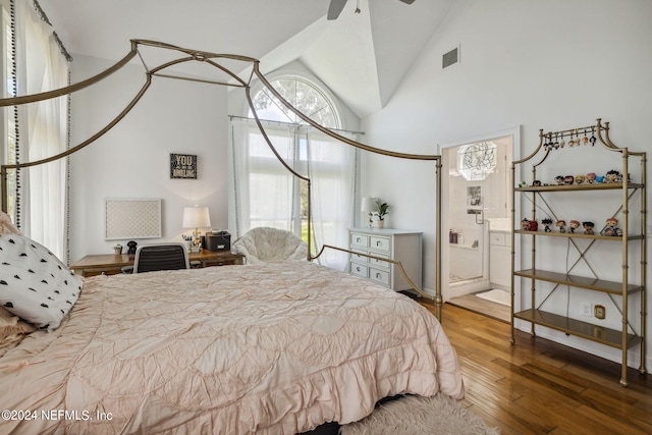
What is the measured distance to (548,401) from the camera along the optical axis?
211 cm

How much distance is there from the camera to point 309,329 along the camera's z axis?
141 centimetres

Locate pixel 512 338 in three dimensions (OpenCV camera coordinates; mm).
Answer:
(1742, 1130, 3020)

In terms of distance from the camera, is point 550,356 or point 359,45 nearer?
point 550,356

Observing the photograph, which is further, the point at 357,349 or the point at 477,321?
the point at 477,321

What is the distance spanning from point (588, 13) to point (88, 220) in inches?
210

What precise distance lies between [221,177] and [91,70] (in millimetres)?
1801

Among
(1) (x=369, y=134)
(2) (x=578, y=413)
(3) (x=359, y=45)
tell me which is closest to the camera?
(2) (x=578, y=413)

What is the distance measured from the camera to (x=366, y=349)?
1.48m

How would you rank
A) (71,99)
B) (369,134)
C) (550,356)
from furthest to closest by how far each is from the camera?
(369,134) → (71,99) → (550,356)

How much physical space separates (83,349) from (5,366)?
0.20 m

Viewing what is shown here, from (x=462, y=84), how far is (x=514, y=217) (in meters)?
1.76

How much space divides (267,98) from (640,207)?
4.61 m

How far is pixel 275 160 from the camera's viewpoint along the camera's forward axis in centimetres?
499

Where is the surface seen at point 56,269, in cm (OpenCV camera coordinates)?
(-135, 26, 163)

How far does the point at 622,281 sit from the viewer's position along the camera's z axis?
7.75ft

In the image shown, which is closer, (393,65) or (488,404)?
(488,404)

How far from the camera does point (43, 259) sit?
61.4 inches

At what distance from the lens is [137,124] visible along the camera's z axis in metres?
3.85

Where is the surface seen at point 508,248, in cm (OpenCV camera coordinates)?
(276, 46, 489)

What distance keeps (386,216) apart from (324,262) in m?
1.27

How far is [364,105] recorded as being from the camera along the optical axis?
543 cm

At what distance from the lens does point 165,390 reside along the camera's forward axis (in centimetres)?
107
